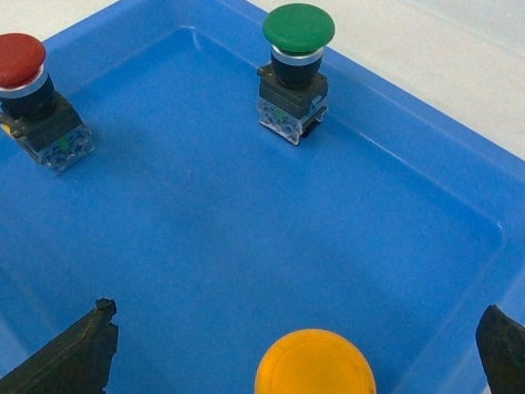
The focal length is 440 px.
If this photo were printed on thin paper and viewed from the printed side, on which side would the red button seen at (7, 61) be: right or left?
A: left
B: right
A
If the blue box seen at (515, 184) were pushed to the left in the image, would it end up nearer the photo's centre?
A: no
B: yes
B
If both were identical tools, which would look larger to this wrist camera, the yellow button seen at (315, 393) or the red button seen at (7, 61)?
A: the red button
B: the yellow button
B
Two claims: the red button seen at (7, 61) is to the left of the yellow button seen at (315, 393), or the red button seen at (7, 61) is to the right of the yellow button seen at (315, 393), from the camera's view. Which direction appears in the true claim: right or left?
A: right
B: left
B
